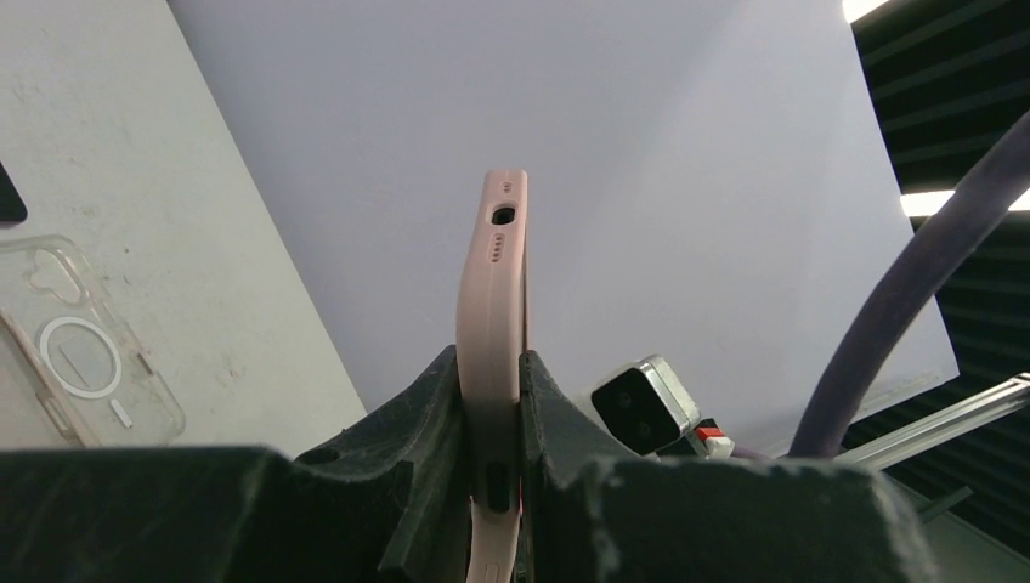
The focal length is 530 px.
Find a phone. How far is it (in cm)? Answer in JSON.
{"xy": [491, 292], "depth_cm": 10.2}
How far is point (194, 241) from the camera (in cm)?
50.2
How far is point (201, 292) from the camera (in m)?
0.478
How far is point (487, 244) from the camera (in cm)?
11.2
